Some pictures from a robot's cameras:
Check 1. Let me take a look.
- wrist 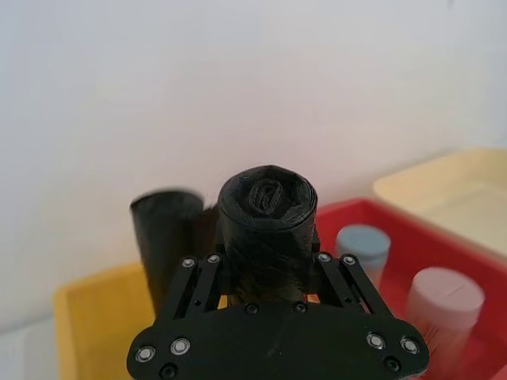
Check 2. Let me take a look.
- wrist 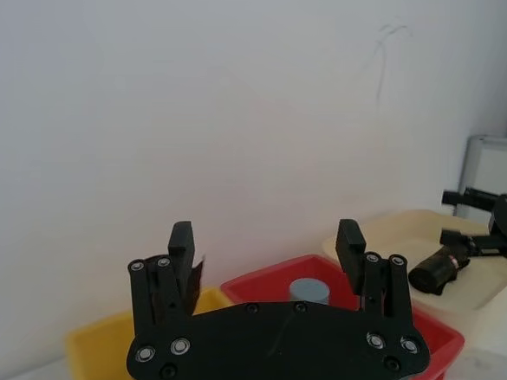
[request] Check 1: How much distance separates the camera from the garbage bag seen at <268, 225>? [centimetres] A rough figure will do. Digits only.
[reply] 13
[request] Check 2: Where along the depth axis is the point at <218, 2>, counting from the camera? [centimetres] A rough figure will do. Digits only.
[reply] 44
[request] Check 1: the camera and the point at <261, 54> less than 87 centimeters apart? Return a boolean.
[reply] true
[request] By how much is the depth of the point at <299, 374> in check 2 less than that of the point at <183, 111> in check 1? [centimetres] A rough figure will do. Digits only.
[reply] 24
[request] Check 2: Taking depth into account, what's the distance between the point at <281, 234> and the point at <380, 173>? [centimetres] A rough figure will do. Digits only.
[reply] 32
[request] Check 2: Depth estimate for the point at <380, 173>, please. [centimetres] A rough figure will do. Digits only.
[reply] 77
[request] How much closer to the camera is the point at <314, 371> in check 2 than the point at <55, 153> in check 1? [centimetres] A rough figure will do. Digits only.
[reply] 20
